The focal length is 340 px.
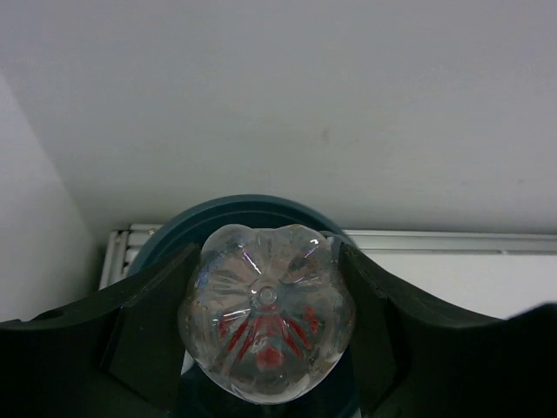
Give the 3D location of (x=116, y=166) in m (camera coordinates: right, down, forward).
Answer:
(-0.238, -0.061, 0.488)

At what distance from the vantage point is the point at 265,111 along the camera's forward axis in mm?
436

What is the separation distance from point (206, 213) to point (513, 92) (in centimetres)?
42.7

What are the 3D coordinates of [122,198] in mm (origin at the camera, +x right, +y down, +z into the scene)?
(-258, -17, 548)

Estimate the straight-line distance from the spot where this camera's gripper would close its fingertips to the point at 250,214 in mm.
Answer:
201

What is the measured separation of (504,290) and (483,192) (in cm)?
19.3

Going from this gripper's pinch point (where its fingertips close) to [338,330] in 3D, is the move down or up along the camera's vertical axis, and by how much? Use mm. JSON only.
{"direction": "down", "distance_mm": 22}

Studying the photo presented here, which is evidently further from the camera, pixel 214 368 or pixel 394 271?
pixel 394 271

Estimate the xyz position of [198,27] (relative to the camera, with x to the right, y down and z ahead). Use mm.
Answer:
(-84, -183, 341)

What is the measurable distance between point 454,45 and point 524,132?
224 millimetres

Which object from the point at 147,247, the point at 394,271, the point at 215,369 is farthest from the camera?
the point at 394,271

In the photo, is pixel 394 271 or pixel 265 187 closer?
pixel 265 187

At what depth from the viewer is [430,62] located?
15.66 inches

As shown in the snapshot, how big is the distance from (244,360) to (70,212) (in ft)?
1.745

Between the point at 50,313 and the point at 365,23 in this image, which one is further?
the point at 365,23

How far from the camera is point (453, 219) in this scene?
703 mm

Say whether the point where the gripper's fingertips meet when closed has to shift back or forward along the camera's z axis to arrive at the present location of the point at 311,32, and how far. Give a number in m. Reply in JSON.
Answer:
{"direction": "forward", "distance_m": 0.207}

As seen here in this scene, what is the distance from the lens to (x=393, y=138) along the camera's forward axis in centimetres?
49.6

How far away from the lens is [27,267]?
15.80 inches

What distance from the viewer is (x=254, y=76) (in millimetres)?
392

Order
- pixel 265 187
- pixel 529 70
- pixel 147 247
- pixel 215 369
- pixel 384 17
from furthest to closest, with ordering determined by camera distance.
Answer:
pixel 265 187, pixel 529 70, pixel 384 17, pixel 147 247, pixel 215 369

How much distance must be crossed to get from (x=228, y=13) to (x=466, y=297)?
23.64 inches

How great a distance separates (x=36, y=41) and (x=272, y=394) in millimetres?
401

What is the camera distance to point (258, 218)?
35.2 cm

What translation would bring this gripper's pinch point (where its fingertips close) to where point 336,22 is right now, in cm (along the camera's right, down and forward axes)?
(6.3, -21.1, 20.0)

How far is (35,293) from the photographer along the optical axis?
0.421m

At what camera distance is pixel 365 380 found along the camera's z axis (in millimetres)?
101
